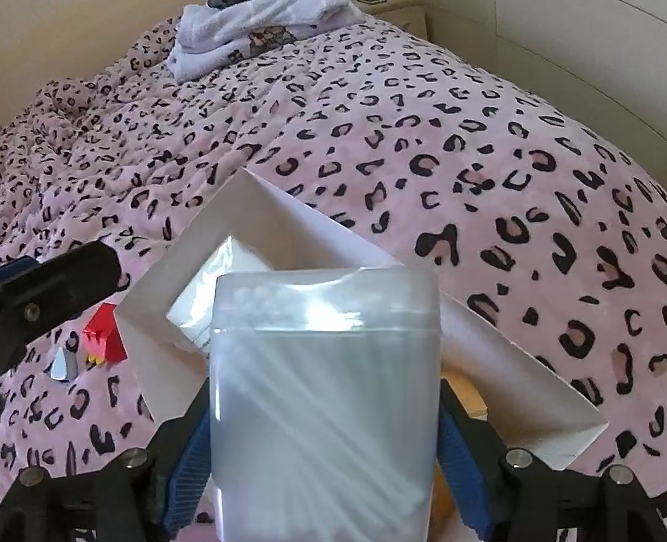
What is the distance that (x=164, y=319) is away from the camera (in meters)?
0.182

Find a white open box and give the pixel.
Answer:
(514, 380)

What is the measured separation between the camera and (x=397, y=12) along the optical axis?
4.331ft

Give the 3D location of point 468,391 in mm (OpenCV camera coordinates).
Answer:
(66, 58, 166)

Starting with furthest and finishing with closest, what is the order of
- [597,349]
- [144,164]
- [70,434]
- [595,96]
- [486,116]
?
[595,96]
[144,164]
[486,116]
[70,434]
[597,349]

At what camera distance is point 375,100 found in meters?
0.529

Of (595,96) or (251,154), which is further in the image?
(595,96)

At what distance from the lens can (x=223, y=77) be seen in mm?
787

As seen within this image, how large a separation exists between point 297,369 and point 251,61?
0.924 metres

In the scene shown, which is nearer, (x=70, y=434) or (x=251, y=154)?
(x=70, y=434)

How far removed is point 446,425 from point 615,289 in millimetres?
304

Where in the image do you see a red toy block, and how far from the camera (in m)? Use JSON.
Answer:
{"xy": [104, 334], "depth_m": 0.331}

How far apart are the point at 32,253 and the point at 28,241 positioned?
87 mm

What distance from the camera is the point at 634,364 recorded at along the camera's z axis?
0.792 ft

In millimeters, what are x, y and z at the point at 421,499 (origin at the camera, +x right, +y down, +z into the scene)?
(23, 58, 81)

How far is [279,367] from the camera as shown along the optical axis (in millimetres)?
95

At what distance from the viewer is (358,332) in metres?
0.093

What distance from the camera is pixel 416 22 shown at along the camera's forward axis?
1.380 m

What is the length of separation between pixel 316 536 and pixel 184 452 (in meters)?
0.042
